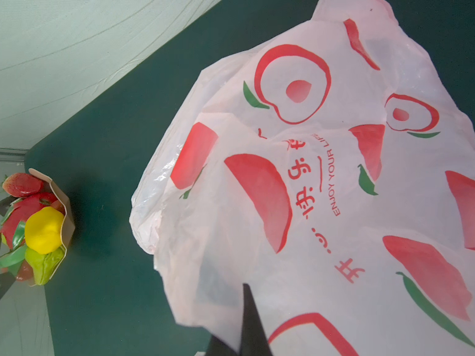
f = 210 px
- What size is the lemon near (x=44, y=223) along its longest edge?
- 3.8 in
